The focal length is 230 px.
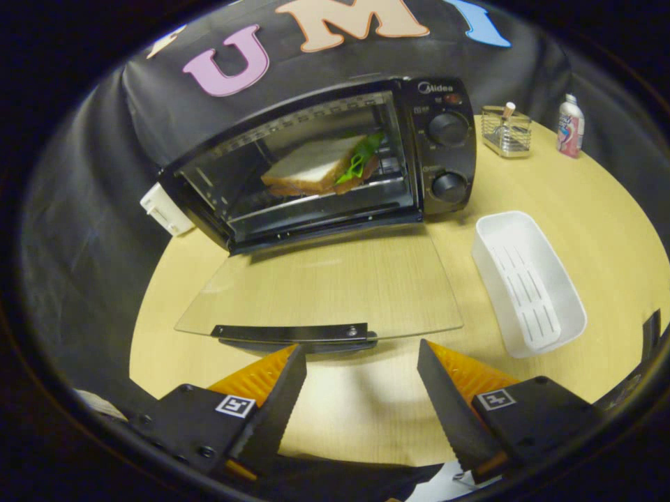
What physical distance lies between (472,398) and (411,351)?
12.6 cm

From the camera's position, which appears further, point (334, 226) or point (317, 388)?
point (334, 226)

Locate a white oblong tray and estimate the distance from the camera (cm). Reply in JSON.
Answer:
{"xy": [527, 282], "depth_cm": 18.0}

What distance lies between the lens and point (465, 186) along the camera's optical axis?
211 millimetres

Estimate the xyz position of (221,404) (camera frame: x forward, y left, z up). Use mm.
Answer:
(60, 47, -66)

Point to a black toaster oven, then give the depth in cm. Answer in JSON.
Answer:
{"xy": [329, 160], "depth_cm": 23.9}

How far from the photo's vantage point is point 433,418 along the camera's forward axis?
0.129 m

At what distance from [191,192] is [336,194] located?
7.37 inches

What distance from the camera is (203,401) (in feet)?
0.193

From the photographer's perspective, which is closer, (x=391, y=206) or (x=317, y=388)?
(x=317, y=388)

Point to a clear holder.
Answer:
(505, 131)

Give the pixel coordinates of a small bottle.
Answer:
(569, 127)

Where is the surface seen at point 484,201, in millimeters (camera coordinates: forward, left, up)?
(279, -218, 87)

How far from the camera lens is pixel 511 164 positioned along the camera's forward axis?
1.065 ft

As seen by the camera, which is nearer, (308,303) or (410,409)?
(410,409)

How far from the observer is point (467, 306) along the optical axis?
0.192 meters

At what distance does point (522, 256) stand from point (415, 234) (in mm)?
139

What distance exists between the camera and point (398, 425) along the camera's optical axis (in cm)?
13.4

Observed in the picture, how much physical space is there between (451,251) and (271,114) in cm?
25.2

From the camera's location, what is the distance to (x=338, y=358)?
19.7 centimetres

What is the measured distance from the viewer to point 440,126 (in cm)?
15.6

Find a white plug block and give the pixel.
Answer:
(166, 209)
